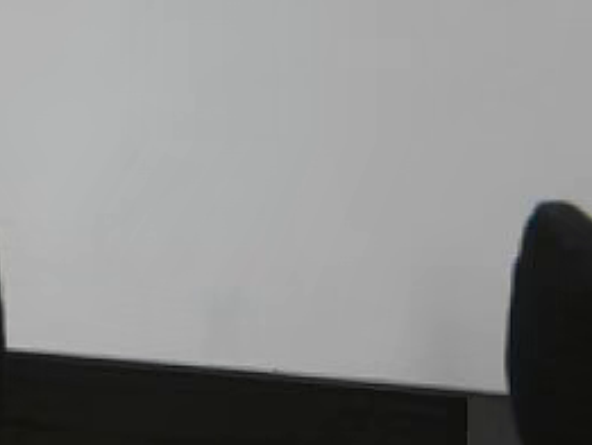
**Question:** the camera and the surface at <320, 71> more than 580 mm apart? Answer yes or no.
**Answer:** no

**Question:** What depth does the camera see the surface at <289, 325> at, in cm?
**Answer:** 32.6 cm

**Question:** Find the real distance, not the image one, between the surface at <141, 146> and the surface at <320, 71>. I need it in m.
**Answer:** 0.060 m

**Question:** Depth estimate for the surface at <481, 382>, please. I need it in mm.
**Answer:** 321 mm

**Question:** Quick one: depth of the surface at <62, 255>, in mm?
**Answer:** 332 mm

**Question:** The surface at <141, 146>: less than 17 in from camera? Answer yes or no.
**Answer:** yes

